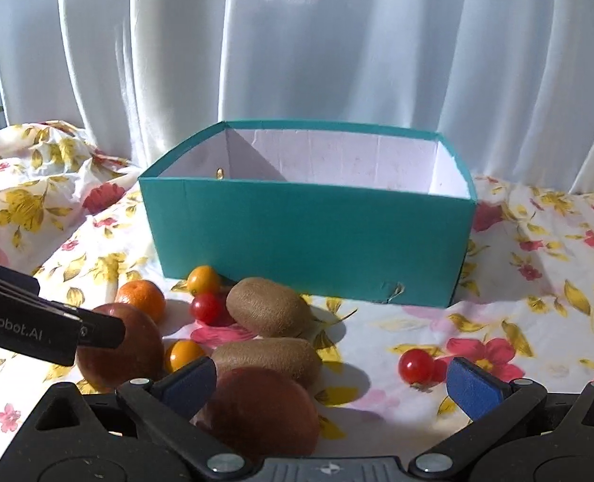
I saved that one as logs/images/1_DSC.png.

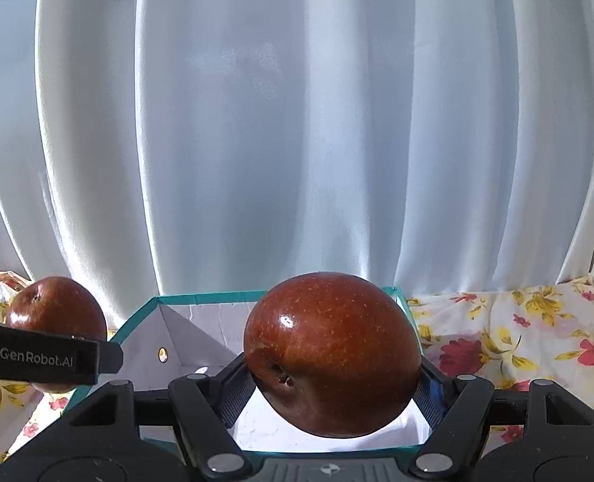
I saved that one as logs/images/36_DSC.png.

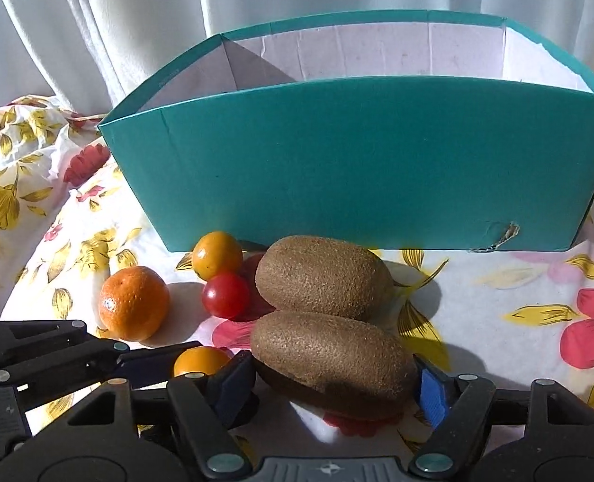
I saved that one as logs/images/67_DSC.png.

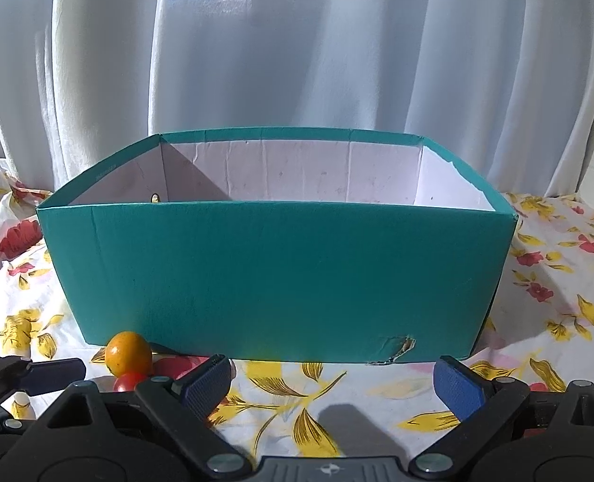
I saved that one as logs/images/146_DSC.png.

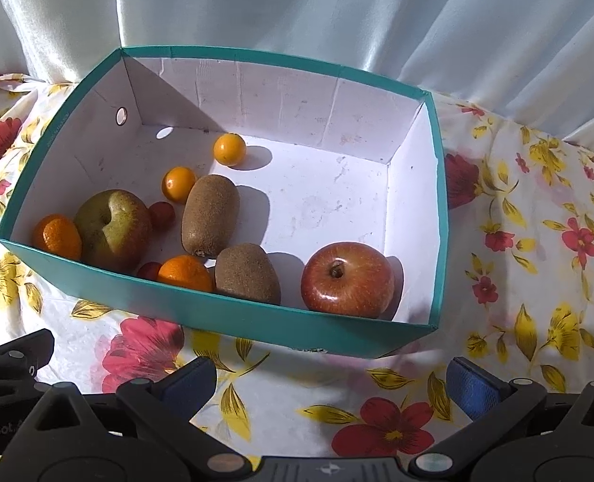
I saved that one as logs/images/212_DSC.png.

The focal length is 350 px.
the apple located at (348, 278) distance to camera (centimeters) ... 24.1
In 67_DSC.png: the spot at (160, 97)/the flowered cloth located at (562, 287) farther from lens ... spot at (160, 97)
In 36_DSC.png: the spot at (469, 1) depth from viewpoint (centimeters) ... 33.3
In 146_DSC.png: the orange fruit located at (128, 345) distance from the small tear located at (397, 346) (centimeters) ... 16.5
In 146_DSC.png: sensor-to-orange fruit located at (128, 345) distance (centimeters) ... 19.0
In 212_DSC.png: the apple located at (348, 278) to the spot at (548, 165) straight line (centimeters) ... 38.3
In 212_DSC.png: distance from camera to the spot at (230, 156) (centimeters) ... 32.1
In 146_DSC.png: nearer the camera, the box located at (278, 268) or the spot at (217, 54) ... box located at (278, 268)
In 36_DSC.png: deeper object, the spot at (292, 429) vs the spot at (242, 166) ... spot at (242, 166)
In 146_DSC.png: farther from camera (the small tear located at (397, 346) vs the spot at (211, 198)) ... spot at (211, 198)
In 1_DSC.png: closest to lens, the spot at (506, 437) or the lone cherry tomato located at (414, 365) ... spot at (506, 437)
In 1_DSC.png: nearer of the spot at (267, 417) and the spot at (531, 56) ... spot at (267, 417)
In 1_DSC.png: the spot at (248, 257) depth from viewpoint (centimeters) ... 30.2
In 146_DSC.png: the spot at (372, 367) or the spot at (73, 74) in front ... spot at (372, 367)
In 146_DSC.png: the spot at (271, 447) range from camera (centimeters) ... 16.0
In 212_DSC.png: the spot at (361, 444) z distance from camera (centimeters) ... 23.4
